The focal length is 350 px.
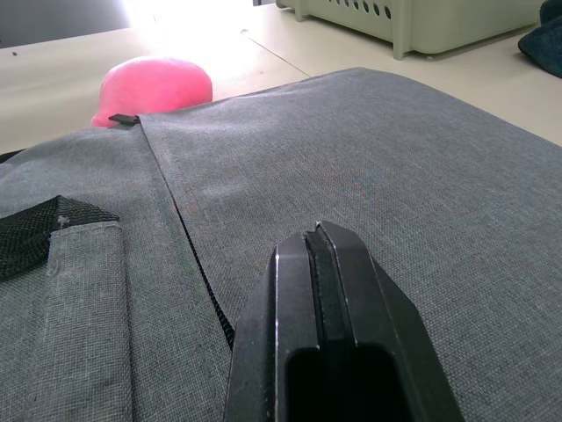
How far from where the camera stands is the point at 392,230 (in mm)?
112

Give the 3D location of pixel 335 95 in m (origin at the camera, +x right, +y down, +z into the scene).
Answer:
(0.032, -0.065, 0.197)

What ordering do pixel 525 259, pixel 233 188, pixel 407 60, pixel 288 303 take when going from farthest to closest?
pixel 407 60 > pixel 233 188 > pixel 525 259 > pixel 288 303

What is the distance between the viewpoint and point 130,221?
0.132 meters

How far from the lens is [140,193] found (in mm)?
146

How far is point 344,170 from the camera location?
0.139m

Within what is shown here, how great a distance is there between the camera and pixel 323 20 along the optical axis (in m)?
0.512

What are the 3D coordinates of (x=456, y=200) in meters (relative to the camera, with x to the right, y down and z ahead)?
(0.064, -0.003, 0.123)

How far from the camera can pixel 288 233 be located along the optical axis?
10.9 centimetres

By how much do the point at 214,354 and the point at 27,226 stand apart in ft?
0.279

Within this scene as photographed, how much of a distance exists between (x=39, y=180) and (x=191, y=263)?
0.111 meters

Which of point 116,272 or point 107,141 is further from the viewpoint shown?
point 107,141

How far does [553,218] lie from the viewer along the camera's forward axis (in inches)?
4.41

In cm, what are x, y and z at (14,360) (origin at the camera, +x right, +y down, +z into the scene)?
(-7.1, 4.1, 9.1)

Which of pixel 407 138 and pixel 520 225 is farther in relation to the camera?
pixel 407 138

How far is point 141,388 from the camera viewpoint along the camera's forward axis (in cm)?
8.0

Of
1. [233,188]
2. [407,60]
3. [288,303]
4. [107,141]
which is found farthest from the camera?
[407,60]

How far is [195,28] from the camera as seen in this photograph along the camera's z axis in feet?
1.723

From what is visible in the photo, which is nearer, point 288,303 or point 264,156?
point 288,303

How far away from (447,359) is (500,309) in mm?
24

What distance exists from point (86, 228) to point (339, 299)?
0.101 metres

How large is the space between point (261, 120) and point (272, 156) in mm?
40

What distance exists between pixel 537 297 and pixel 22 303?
0.494 ft
